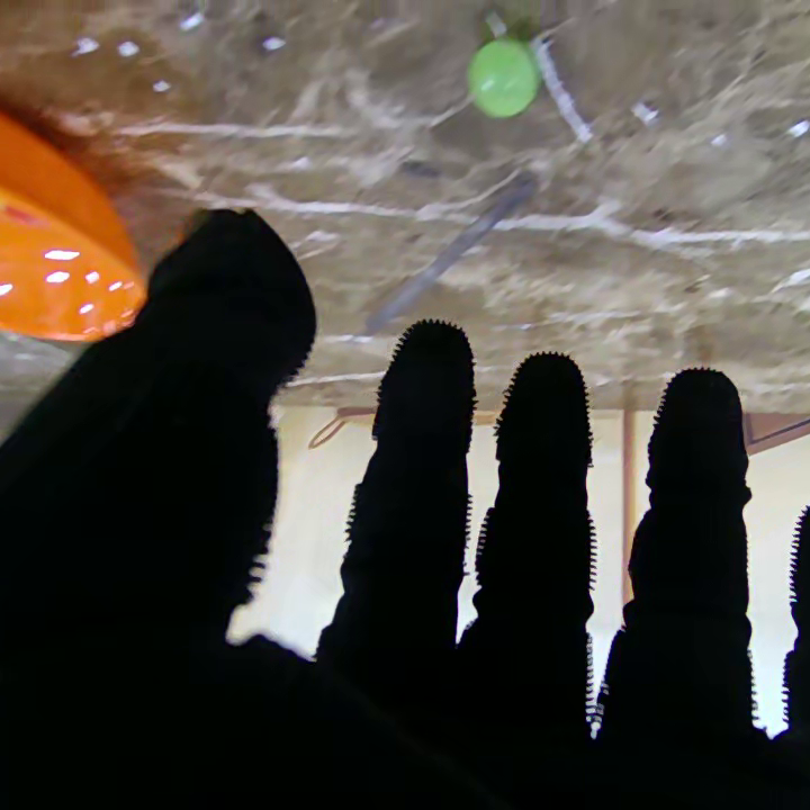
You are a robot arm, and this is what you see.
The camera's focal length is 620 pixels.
From this vantage point, how far off is the green candy? [centimeters] Digits only. Answer: 17.1
Test: the green candy width greater than 4.3 centimetres? Reply YES or NO. Answer: NO
